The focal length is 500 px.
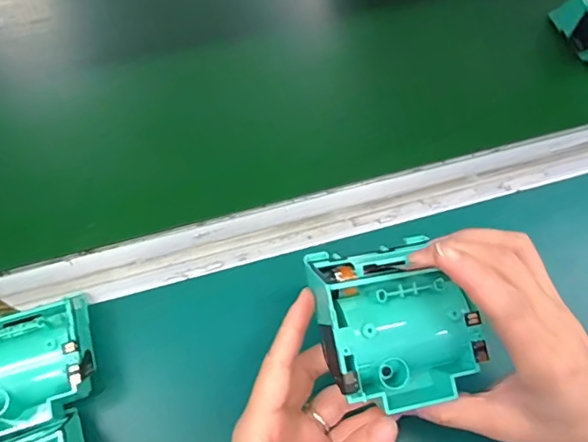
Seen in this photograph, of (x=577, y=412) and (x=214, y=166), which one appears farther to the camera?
(x=214, y=166)

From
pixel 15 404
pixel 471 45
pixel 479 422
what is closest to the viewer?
pixel 479 422

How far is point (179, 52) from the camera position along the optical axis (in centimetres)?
88.4

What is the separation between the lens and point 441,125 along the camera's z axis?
807 mm

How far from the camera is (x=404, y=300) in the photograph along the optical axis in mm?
244

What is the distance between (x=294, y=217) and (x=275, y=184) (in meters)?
0.563

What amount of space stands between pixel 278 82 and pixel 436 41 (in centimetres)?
26.6

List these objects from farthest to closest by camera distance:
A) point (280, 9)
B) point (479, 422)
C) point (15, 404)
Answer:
point (280, 9), point (15, 404), point (479, 422)

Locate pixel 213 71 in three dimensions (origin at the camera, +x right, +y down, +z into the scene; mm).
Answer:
(-140, -258, 875)

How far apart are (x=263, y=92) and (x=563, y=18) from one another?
1.700ft

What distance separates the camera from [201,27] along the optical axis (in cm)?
86.3

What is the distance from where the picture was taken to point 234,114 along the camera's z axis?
89.6cm

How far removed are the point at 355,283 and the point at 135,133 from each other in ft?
2.526

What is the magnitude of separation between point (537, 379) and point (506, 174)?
213mm

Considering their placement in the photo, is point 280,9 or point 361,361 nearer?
point 361,361

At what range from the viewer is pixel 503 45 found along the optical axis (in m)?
0.692

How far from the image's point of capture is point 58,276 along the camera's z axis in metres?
0.340

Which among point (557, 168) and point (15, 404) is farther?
point (557, 168)

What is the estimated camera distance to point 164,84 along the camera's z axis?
35.40 inches

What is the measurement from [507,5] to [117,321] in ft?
2.057

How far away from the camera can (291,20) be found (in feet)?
2.712

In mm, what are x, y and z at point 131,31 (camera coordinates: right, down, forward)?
(-287, -333, 886)

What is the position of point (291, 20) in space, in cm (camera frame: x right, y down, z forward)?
(-0.6, -32.5, 82.8)
